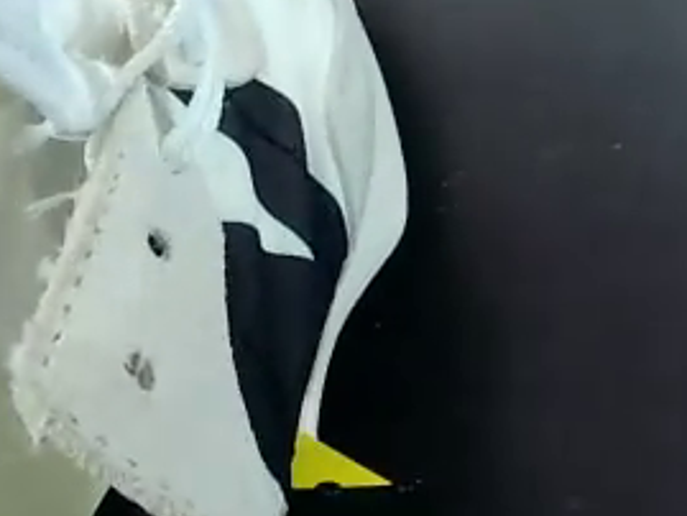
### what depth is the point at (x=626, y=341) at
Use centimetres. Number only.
16.0

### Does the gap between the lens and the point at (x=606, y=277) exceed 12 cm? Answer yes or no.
yes

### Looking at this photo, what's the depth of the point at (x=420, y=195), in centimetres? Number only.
17.7

